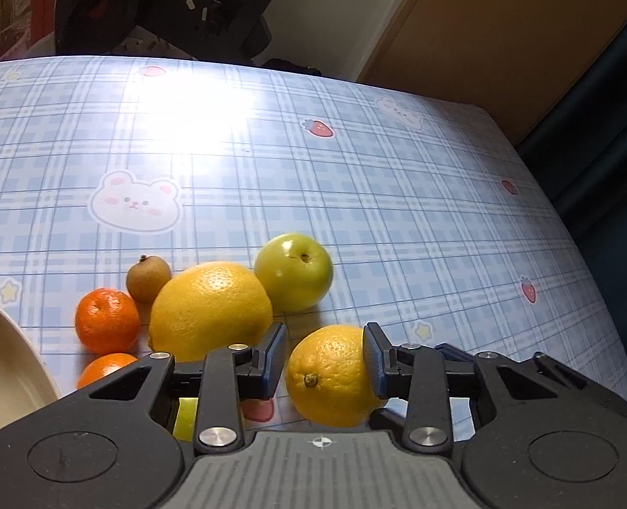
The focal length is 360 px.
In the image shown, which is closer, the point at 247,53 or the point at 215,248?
the point at 215,248

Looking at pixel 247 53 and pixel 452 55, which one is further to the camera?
pixel 247 53

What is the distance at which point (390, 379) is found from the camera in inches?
3.88

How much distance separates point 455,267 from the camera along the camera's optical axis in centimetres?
26.7

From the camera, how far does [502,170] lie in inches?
15.33

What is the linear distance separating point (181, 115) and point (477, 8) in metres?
0.41

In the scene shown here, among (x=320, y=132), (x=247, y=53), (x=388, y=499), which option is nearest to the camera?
(x=388, y=499)

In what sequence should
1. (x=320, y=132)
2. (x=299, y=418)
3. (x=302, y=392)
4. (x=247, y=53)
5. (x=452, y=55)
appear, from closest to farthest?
1. (x=302, y=392)
2. (x=299, y=418)
3. (x=320, y=132)
4. (x=452, y=55)
5. (x=247, y=53)

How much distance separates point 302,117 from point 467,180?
0.18 metres

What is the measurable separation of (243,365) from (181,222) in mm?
131

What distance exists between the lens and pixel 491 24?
0.38m

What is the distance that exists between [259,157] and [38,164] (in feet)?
0.54

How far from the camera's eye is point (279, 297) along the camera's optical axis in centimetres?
18.0

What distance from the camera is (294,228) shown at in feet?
0.76

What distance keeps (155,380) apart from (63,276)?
0.13 meters

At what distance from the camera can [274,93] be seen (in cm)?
30.5

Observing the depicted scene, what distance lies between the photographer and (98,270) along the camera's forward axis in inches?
6.78

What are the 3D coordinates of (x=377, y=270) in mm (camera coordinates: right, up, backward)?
(43, -11, -238)

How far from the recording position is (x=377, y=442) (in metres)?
0.06

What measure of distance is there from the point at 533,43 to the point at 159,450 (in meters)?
0.59

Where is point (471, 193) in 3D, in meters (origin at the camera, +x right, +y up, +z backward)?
(0.158, 0.060, -0.331)

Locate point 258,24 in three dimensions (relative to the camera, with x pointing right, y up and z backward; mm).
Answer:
(-136, 543, -719)
